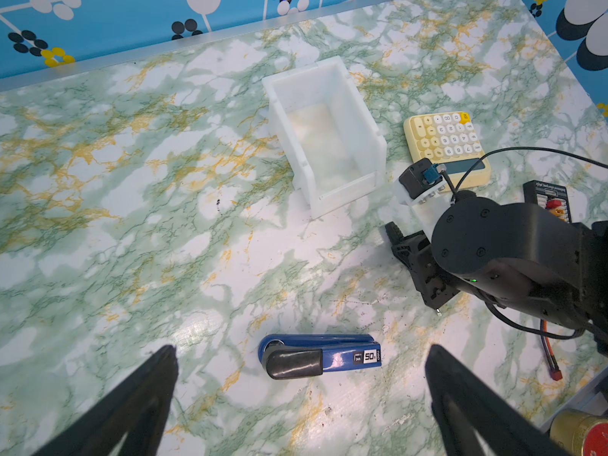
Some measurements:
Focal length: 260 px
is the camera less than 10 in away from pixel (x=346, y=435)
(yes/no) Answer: No.
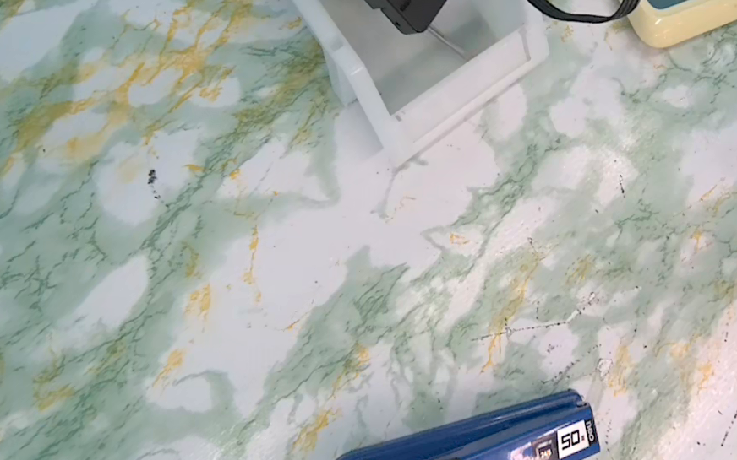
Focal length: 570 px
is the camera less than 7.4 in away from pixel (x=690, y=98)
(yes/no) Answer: No.
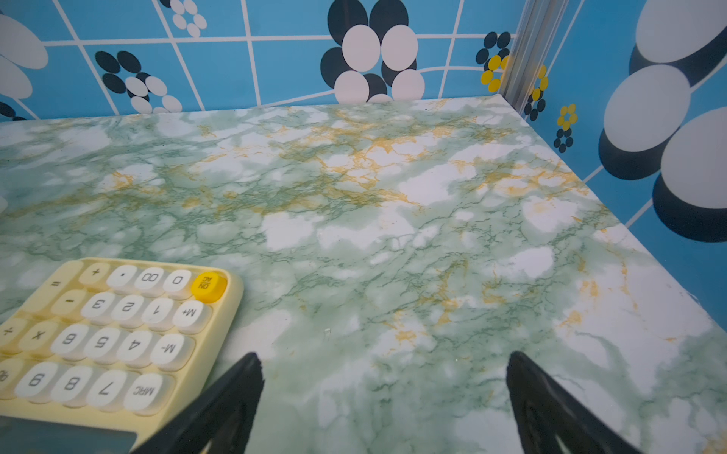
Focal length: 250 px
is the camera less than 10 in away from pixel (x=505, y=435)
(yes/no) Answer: Yes.
